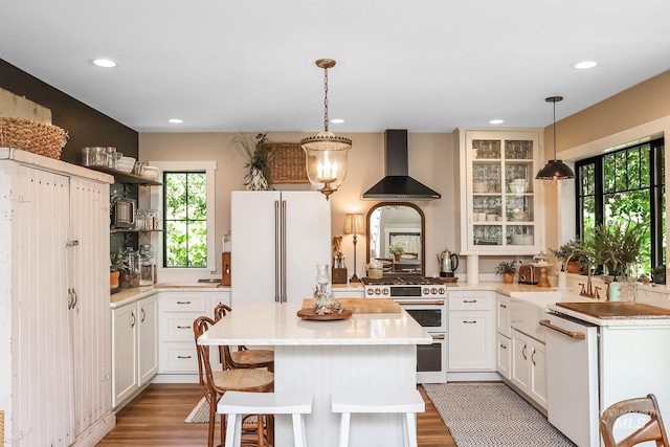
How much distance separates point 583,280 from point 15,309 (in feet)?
13.9

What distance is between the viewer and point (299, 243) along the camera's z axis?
4.82 m

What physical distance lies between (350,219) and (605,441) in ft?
13.1

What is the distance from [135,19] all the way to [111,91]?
1.47 metres

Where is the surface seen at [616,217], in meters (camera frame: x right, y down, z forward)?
(2.40, -0.05, 4.32)

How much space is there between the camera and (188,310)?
16.0ft

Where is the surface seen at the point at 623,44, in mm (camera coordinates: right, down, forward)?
(1690, -1049, 2971)

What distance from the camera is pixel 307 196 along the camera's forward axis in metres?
4.85

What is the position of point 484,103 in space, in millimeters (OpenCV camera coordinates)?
(1270, -1025, 4316)

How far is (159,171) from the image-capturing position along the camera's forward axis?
5.46 m

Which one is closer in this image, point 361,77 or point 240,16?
point 240,16

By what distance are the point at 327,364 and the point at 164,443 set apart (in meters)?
1.54

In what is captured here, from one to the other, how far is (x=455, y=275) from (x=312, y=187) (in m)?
1.82

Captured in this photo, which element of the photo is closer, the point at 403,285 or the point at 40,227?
the point at 40,227

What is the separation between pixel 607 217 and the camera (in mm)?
4461

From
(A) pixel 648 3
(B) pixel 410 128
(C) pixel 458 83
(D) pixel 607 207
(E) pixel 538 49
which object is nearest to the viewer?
(A) pixel 648 3

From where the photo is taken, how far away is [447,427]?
3754mm

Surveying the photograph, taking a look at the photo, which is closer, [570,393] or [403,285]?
[570,393]

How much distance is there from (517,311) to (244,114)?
299 cm

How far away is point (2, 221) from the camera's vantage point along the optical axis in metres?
2.53

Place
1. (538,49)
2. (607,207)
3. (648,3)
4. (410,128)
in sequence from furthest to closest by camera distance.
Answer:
1. (410,128)
2. (607,207)
3. (538,49)
4. (648,3)

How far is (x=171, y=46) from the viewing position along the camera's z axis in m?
2.98

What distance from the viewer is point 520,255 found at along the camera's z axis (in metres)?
5.54
